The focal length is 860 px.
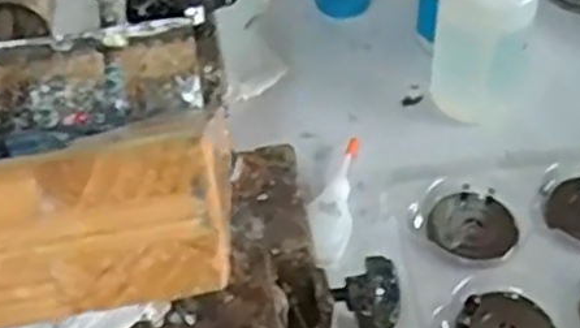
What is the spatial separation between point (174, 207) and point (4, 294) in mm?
29

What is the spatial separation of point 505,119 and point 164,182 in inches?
19.08

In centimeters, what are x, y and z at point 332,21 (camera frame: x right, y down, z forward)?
(3.3, -11.1, 66.5)

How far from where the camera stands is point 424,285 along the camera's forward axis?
19.73 inches

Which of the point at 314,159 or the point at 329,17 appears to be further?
the point at 329,17

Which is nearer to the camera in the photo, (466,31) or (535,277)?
(535,277)

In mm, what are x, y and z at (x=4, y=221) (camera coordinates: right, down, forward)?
(-43, 9, 132)

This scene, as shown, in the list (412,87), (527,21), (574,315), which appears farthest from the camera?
(412,87)

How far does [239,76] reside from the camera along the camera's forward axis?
0.621m

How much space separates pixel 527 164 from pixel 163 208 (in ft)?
1.515

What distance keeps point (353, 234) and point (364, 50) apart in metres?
0.178

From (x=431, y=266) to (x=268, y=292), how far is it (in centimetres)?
13.1

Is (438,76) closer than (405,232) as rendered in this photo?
No

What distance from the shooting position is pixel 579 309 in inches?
19.02

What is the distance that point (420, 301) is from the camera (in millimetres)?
491

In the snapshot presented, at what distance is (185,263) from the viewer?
136 mm

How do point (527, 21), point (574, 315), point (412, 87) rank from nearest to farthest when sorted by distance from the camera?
point (574, 315)
point (527, 21)
point (412, 87)

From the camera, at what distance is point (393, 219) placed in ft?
1.759

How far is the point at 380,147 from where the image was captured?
0.576 metres

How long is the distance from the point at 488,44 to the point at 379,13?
140 millimetres

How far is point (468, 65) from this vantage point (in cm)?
56.4

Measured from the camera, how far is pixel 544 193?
540 millimetres

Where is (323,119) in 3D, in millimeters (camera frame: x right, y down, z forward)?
(23, -31, 597)
